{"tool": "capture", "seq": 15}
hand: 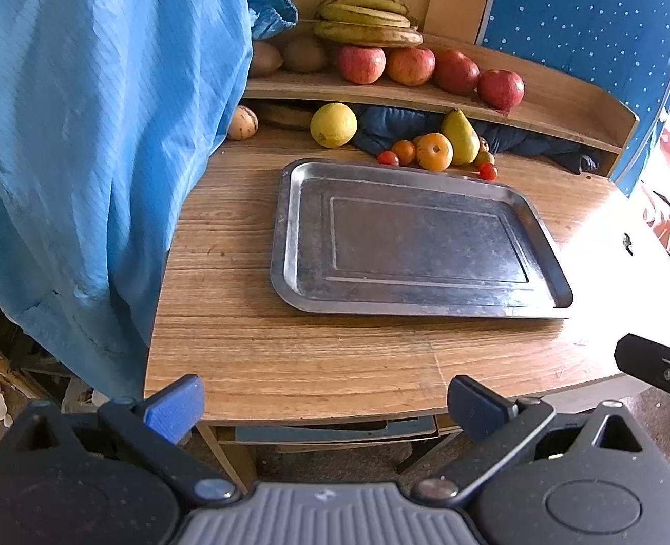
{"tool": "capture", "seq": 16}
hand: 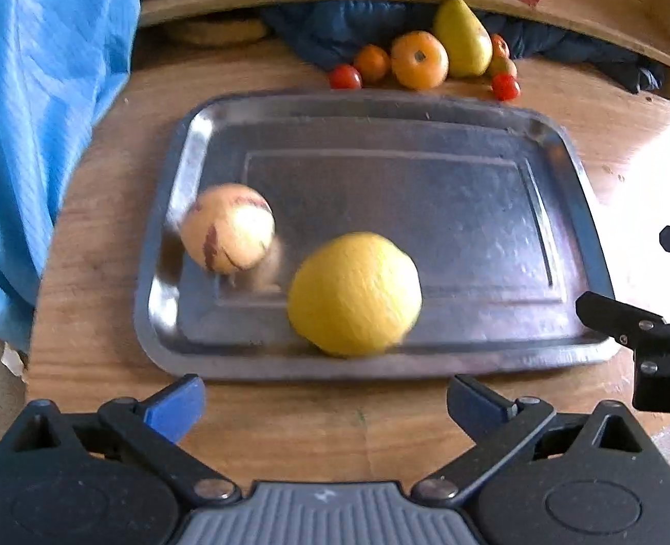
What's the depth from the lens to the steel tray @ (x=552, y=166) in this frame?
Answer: Maybe 25.8 cm.
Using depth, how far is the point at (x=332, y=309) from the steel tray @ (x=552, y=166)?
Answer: Straight line: 22.1 cm.
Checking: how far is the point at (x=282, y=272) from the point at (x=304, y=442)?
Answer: It comes to 9.9 cm.
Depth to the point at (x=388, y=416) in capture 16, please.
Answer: The depth is 19.7 cm.
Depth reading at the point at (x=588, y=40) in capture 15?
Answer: Roughly 44.1 cm from the viewpoint.
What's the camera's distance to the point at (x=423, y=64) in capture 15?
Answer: That's 42.0 cm.
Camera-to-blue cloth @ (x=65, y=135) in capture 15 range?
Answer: The camera is 18.4 cm from the blue cloth @ (x=65, y=135) in capture 15.
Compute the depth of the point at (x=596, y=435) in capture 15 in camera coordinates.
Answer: It's roughly 6.7 cm from the lens.
